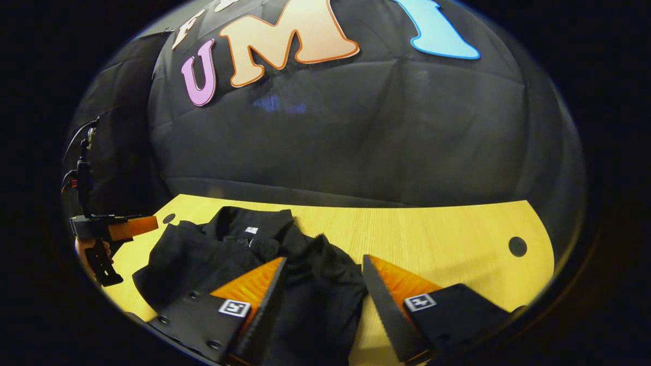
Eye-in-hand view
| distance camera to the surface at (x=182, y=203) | 0.440 metres. |
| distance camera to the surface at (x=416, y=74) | 0.271 metres. |
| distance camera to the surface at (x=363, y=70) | 0.307 metres. |
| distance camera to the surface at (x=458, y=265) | 0.157 metres. |
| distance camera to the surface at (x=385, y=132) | 0.360 metres. |
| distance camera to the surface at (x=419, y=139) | 0.339 metres. |
